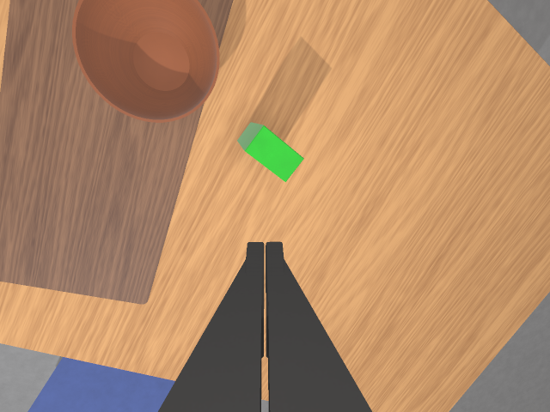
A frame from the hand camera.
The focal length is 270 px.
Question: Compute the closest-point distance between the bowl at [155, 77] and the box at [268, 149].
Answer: ~58 mm

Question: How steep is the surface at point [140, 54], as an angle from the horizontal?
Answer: ~0°

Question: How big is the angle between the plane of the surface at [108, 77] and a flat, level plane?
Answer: ~62°

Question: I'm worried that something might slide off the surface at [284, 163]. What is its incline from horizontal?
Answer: ~0°

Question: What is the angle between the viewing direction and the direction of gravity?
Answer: ~22°

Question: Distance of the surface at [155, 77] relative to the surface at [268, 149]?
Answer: ~180 mm

